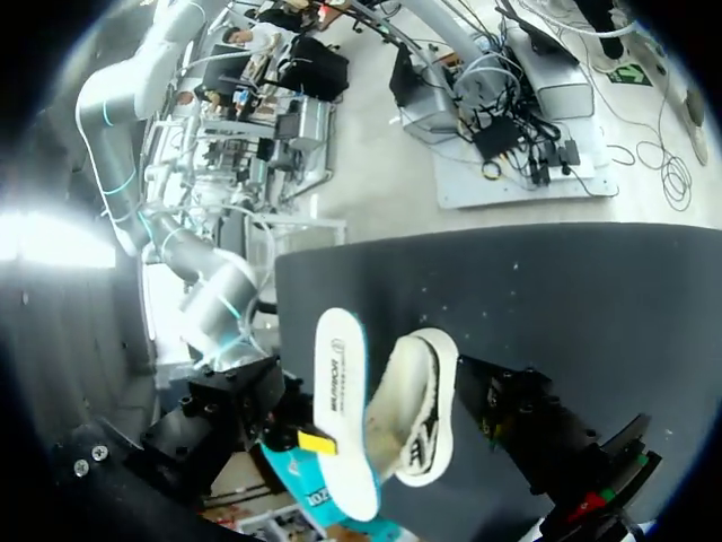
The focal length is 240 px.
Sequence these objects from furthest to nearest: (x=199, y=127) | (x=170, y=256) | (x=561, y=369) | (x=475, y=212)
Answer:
1. (x=199, y=127)
2. (x=475, y=212)
3. (x=170, y=256)
4. (x=561, y=369)

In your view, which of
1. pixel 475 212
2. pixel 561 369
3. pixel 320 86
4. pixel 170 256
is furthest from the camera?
pixel 320 86

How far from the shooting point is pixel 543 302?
193 mm

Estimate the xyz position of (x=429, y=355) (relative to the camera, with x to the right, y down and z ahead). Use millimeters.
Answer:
(67, 85, 245)

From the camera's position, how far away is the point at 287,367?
2.325 feet

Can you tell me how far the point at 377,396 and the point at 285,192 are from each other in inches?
93.75

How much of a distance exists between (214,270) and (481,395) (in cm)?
40.1

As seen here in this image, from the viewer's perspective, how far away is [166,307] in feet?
9.82

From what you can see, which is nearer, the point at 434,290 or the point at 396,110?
the point at 434,290

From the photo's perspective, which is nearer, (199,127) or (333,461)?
(333,461)

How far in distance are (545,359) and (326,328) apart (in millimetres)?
225

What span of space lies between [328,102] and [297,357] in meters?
2.03

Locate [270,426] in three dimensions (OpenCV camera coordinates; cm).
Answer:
(-12.4, 18.9, 24.1)

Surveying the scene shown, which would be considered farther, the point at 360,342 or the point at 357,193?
the point at 357,193

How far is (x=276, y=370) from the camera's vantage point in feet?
0.30

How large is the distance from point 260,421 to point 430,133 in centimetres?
106.7

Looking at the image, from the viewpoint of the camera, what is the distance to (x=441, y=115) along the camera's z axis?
0.72 metres

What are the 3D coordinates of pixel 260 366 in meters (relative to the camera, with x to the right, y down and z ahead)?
(-0.043, 0.035, 0.083)

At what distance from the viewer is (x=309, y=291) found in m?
0.55

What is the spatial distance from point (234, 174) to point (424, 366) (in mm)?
4003

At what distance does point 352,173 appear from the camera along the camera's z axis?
155.1cm

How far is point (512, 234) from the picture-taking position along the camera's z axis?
0.22 m

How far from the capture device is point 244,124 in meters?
1.49
